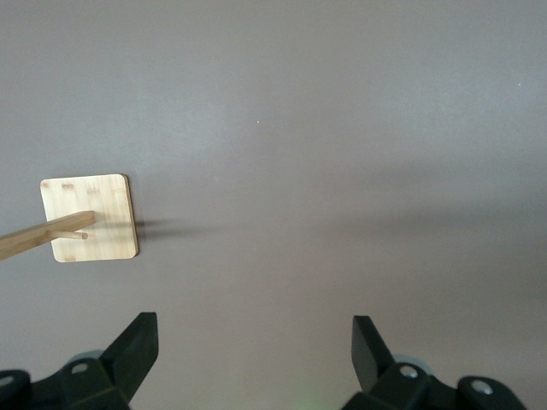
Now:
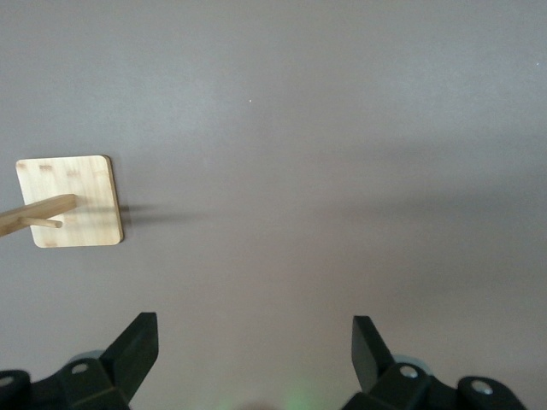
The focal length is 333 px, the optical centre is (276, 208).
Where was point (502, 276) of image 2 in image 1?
[500, 282]
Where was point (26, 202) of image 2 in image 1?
[48, 219]
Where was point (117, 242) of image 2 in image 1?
[132, 255]
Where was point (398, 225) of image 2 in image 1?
[398, 234]
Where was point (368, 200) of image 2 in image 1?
[369, 211]
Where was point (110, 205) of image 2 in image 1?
[127, 220]
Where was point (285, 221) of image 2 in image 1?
[292, 233]
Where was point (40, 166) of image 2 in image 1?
[63, 185]
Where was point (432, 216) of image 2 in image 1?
[430, 226]
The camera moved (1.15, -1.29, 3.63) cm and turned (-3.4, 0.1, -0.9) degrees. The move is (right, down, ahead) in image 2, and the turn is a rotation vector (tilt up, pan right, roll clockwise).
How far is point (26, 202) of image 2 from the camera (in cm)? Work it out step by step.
In image 1: (48, 219)
Lens distortion: small
Without the rotation = (48, 219) rotated by (3.4, -0.1, 0.9) degrees = (47, 196)
Shift in x = 47 - 26 = 21 px
Pixels from centre = 47 - 276 = -229 px
Depth = (focal length · move right - pixels from centre · move ahead) / shift = (333 · 1.15 - (-229) · 3.63) / 21 = (382.95 - (-831.27)) / 21 = 1214.22 / 21 = 57.8 cm
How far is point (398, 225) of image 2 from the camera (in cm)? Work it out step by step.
In image 1: (398, 234)
Lens distortion: small
Without the rotation = (398, 234) rotated by (3.4, -0.1, 0.9) degrees = (397, 216)
Shift in y = 216 - 225 = -9 px, too small to triangulate
Depth ≈ 58.2 cm
